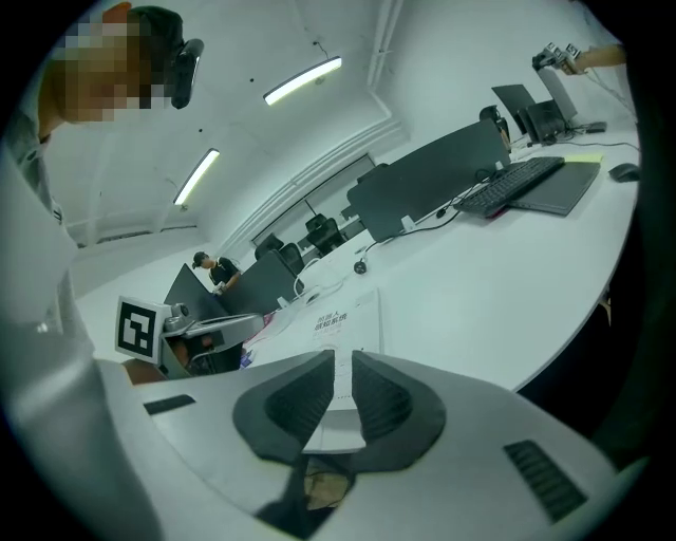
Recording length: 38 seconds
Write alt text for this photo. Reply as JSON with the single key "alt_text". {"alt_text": "Fisheye view past a gripper's dark jaws toward a white desk with a keyboard and mouse in an office, with people nearby."}
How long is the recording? The recording is 38 seconds long.
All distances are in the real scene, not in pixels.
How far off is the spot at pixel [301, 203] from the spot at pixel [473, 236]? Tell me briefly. About 377 cm apart.
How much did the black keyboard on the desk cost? Can't tell from the photo.
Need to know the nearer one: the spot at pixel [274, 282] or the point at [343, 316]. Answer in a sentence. The closer one is the point at [343, 316].
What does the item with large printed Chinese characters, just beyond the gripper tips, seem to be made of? It seems to be made of paper.
